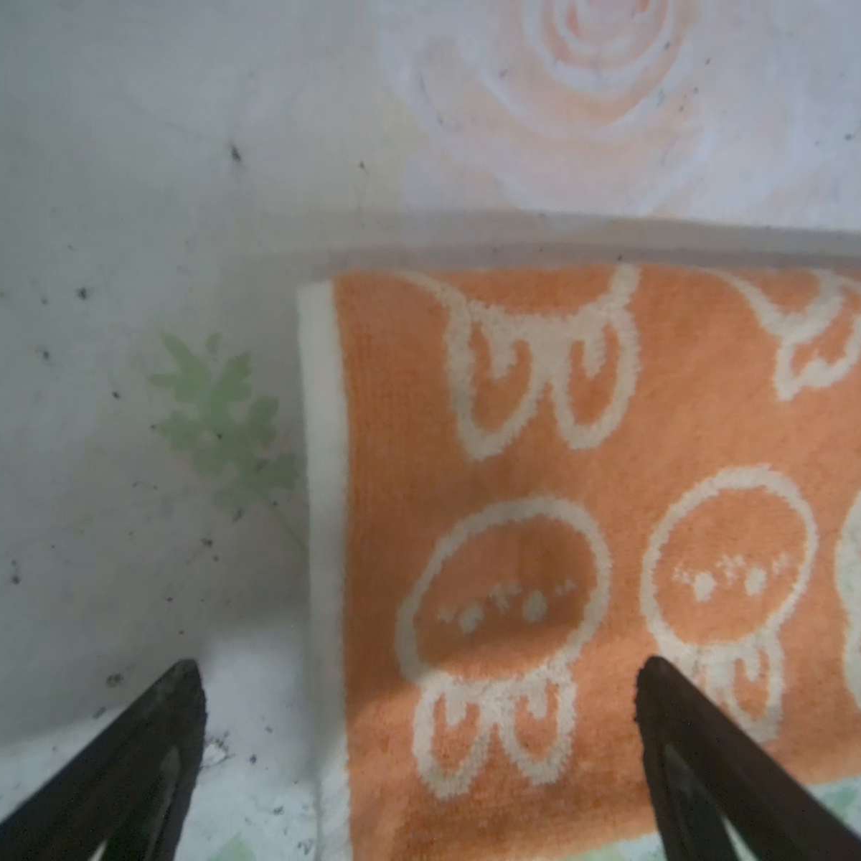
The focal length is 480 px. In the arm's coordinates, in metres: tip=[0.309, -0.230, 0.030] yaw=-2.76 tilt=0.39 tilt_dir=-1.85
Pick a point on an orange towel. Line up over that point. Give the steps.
Orange towel: pixel (720, 521)
Spot straight below the gripper: (416, 685)
Error right in the image ≈ 0.070 m
Error up in the image ≈ 0.025 m
Image right, in the arm's axes = (cos(yaw), sin(yaw)) = (cos(-2.76), sin(-2.76)) = (-0.928, -0.372)
Image up, in the arm's axes = (-sin(yaw), cos(yaw)) = (0.372, -0.928)
Move = error right * image right + error up * image up = 0.070 * (-0.928, -0.372) + 0.025 * (0.372, -0.928) = (-0.056, -0.049) m
Goal = tip + move = (0.309, -0.230) + (-0.056, -0.049) = (0.253, -0.279) m
Length of the move = sqrt((-0.056)^2 + (-0.049)^2) = 0.074 m
Lined up to begin with (within 0.02 m)? 0.074 >= 0.02, so no
